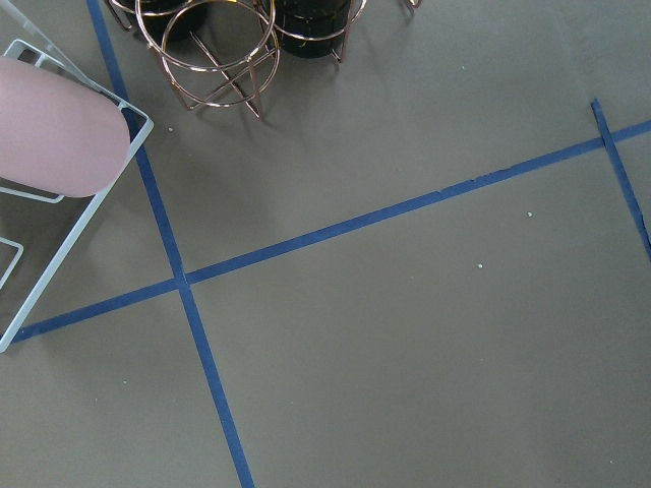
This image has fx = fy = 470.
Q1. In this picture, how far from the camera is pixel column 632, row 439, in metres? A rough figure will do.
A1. 0.40 m

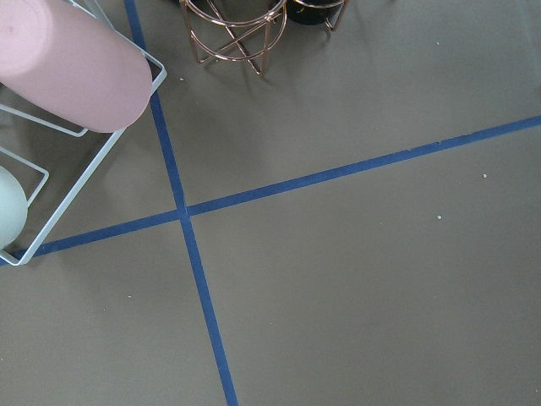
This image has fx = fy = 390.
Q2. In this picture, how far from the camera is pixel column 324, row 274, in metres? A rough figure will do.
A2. 0.38 m

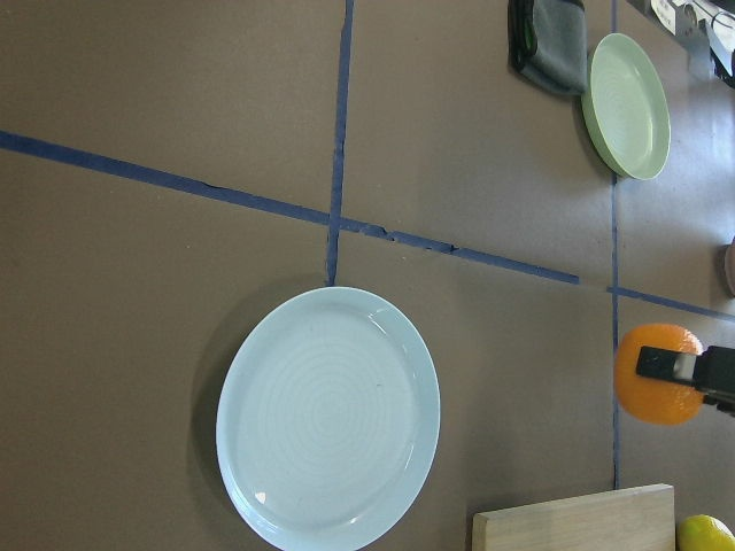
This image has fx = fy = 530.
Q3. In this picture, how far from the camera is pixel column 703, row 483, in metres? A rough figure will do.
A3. 0.73 m

